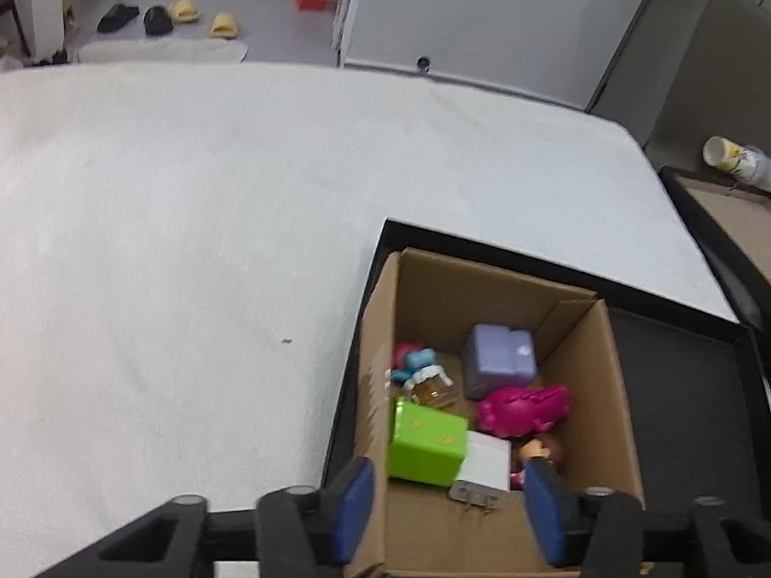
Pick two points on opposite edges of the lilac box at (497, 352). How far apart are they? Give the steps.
True size ~ 4.8 cm
Edge pixels: (494, 324), (502, 387)
Size in the image = sqrt((502 - 494)**2 + (387 - 324)**2) = 64 px
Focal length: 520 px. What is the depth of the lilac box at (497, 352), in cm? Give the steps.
Distance from the camera = focal length * true size / size in the image = 520 * 4.8 / 64 = 39.0 cm
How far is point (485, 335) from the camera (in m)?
0.38
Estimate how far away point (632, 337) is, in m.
0.50
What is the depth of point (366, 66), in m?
1.60
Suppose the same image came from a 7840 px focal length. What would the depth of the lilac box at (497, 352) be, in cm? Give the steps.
Distance from the camera = focal length * true size / size in the image = 7840 * 4.8 / 64 = 588.0 cm
